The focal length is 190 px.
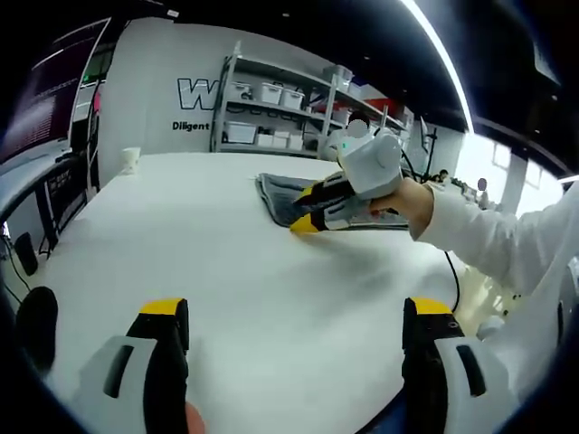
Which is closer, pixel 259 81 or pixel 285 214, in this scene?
pixel 285 214

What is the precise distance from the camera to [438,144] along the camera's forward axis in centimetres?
464.0

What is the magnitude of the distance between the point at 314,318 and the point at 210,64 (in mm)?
2971

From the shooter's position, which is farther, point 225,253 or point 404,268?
point 404,268

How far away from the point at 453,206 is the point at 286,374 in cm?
27.5

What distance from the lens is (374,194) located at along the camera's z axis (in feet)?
0.718

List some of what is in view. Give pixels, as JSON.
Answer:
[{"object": "white cloth sleeve", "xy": [488, 236]}]

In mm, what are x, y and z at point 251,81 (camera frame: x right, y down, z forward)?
(-606, -1965, 2224)

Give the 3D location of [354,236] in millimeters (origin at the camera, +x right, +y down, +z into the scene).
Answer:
(111, 34, 336)

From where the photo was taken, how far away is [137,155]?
0.450m

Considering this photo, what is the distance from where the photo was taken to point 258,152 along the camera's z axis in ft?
8.515

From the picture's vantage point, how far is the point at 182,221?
0.277 m

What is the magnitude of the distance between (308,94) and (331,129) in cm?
76.4

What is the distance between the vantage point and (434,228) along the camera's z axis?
0.684ft

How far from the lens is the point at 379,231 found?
14.74 inches

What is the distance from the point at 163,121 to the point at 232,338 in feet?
8.965

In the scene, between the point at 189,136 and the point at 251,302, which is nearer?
the point at 251,302

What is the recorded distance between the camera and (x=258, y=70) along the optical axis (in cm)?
204.0
